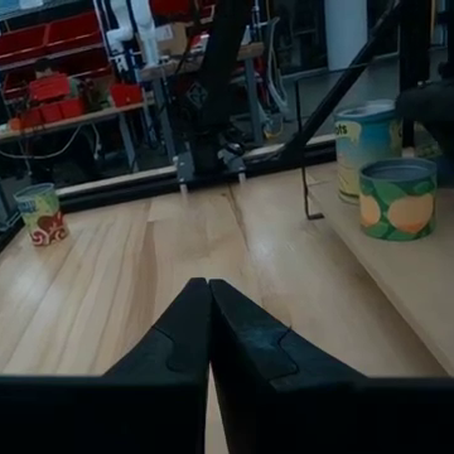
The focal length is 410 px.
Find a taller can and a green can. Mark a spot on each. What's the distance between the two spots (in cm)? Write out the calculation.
Taller can: at (365, 133), depth: about 41.8 cm
Green can: at (399, 199), depth: about 35.2 cm
Offset in the image plane: about 7.4 cm
Depth offset = 41.8 - 35.2 = 6.6 cm
Distance = sqrt(offset in the image plane^2 + depth offset^2) = sqrt(7.4^2 + 6.6^2) = 9.9 cm
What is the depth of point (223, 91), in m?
0.644
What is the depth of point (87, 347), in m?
0.382
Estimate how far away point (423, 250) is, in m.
0.352
